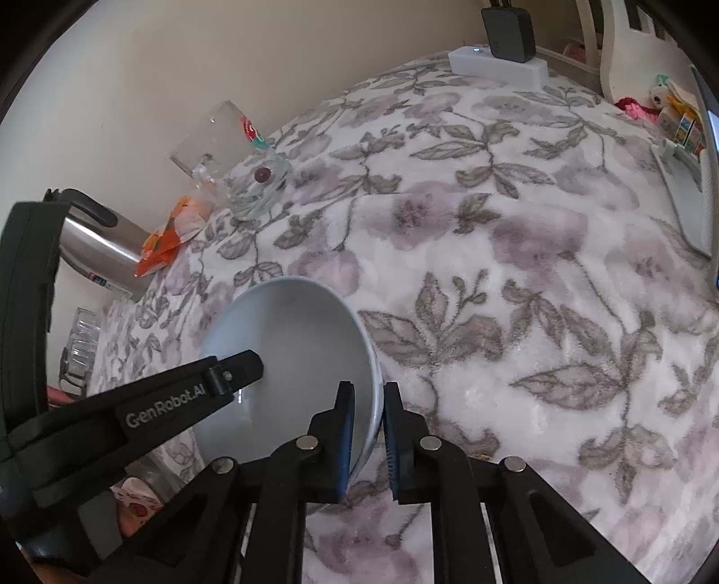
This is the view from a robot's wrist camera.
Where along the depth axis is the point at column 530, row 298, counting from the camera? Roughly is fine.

Maybe 125 mm.

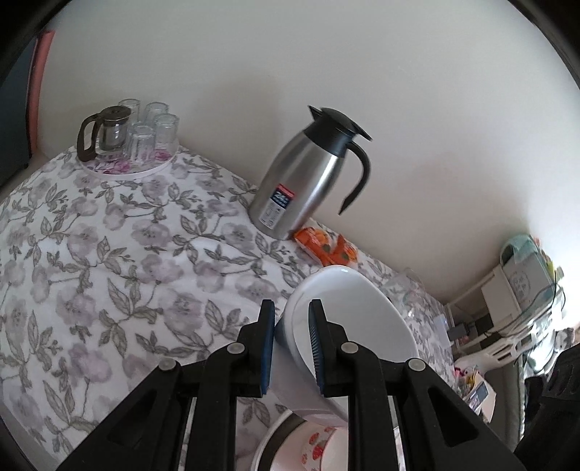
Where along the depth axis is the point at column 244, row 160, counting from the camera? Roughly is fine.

Maybe 526 mm.

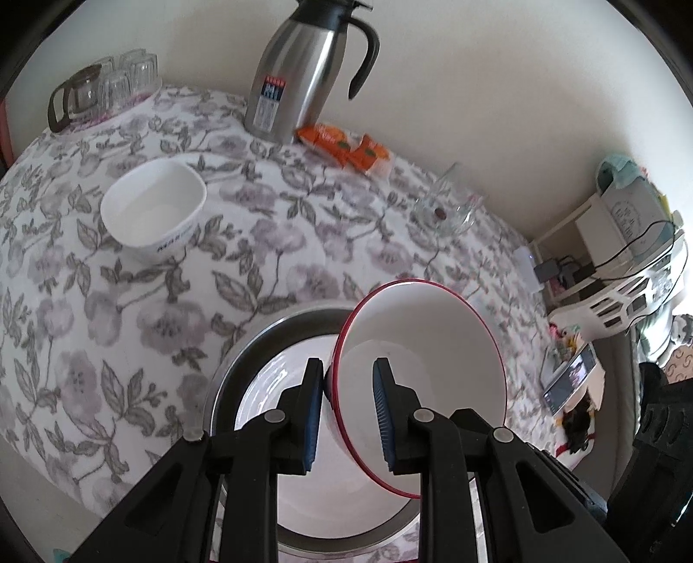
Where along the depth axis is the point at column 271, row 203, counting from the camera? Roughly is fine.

Maybe 321 mm.

